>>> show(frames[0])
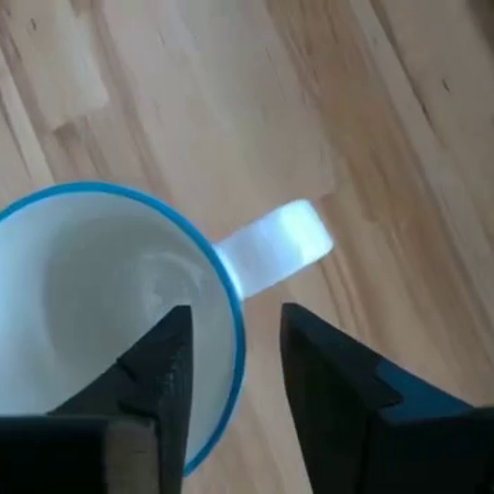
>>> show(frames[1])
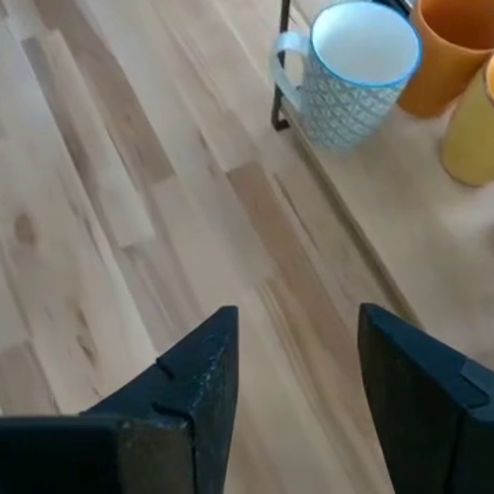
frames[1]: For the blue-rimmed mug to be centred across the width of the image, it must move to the left.
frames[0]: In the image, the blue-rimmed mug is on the left.
